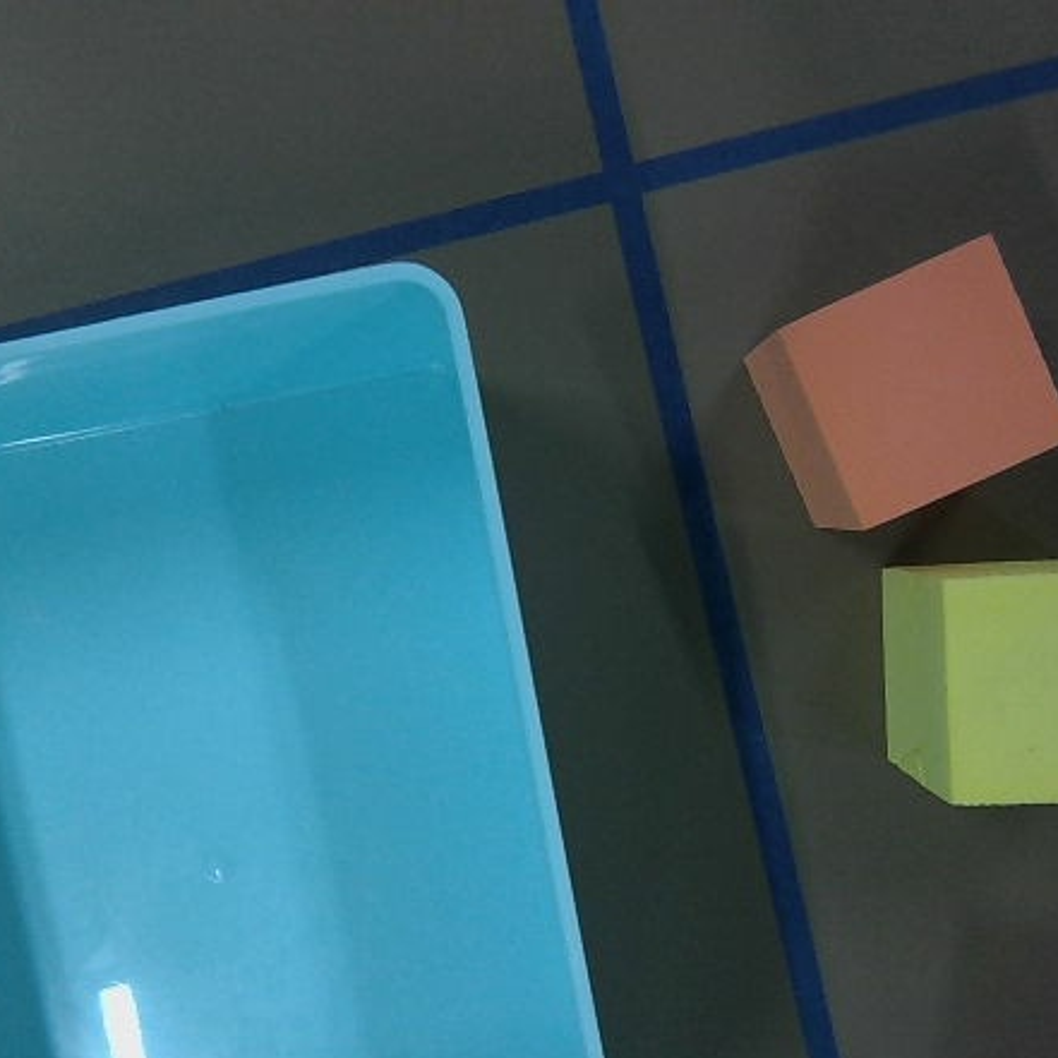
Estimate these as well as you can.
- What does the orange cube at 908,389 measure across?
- 7.5cm
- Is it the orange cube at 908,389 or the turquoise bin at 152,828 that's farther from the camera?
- the turquoise bin
